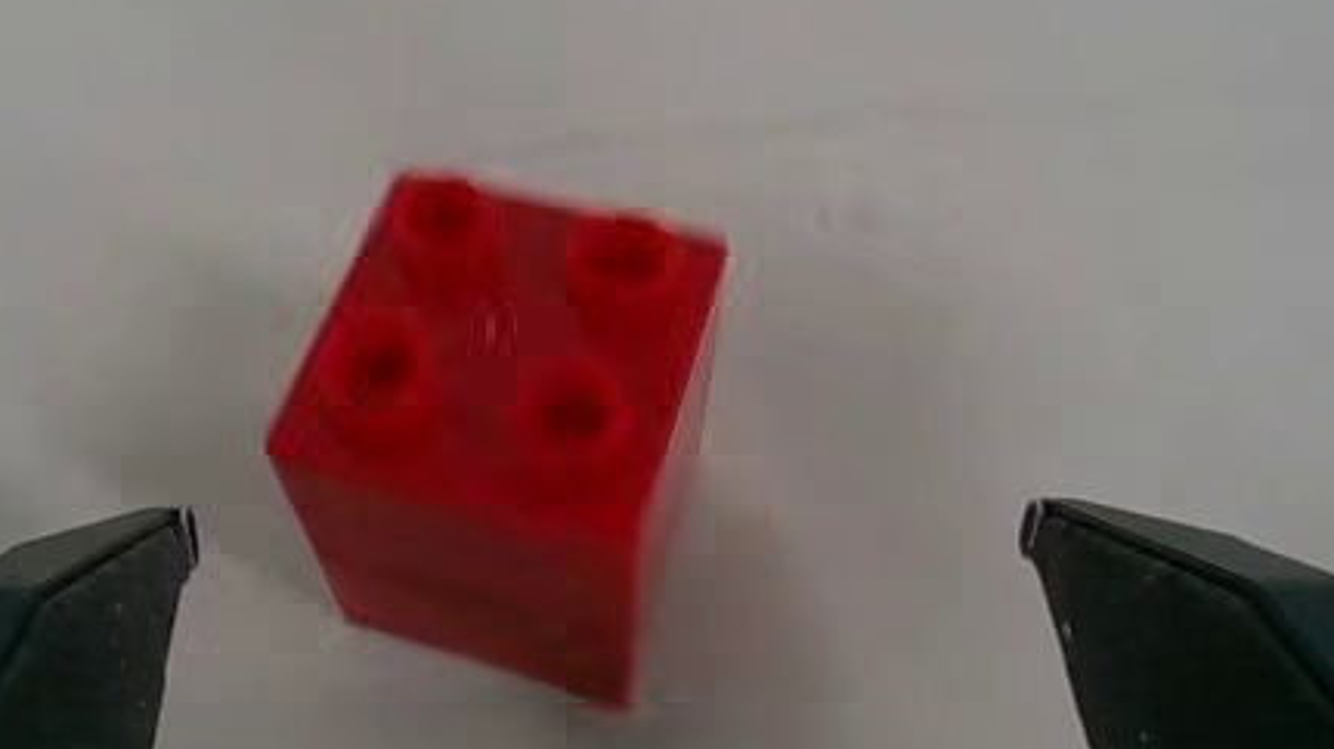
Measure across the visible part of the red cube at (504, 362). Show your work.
Real size ≈ 4.8 cm
Edge pixels: (429, 644), (548, 202)
Size in the image = sqrt((548 - 429)^2 + (644 - 202)^2) = 458 px
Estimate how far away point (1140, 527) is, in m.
0.09
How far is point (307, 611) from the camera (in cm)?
13.7
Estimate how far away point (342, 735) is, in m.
0.13
